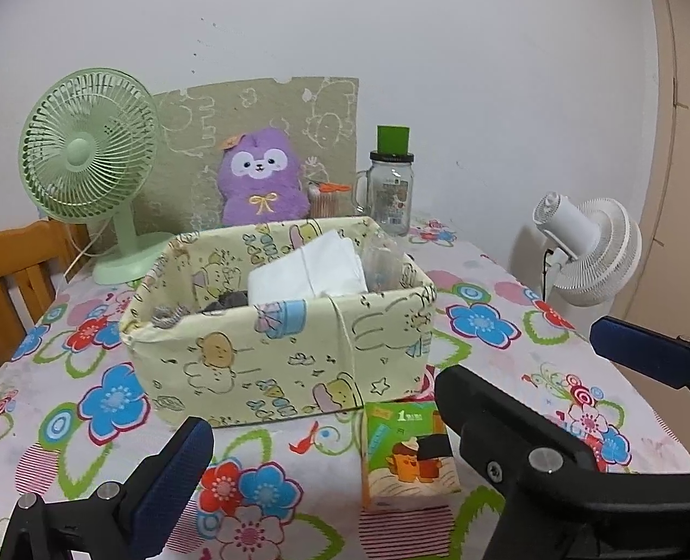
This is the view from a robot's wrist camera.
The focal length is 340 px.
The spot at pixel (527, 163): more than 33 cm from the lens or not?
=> Yes
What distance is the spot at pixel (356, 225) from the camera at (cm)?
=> 32.4
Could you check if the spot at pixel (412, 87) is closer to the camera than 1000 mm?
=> Yes
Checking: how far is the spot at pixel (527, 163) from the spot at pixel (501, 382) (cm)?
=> 68.0
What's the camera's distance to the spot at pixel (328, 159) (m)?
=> 0.620
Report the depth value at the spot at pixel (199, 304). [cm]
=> 31.7
